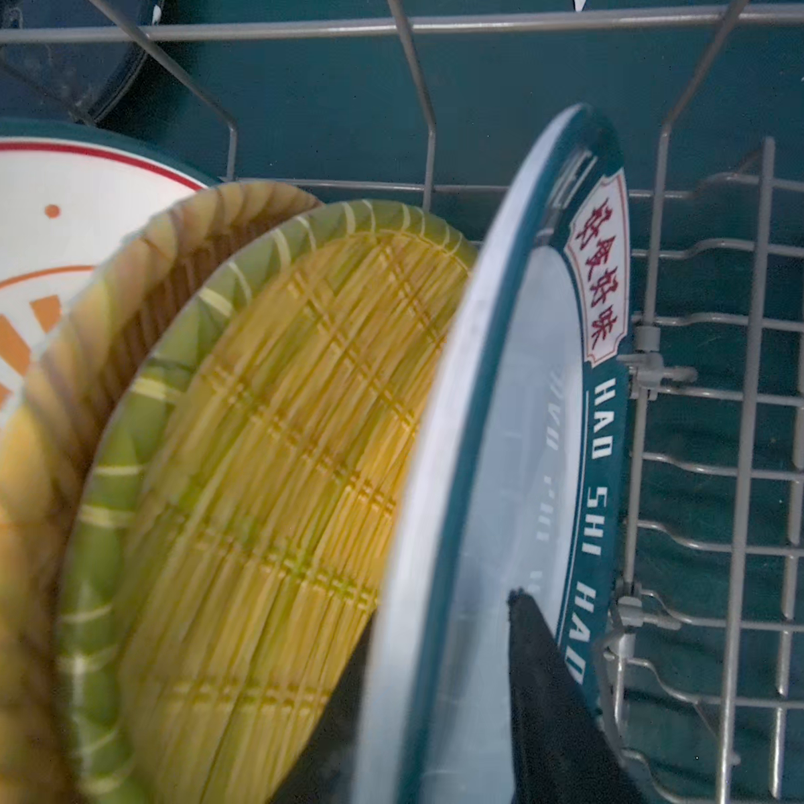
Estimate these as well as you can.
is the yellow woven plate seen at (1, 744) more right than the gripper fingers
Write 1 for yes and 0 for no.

0

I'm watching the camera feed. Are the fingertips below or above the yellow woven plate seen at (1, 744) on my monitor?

above

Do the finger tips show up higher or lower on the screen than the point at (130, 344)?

lower

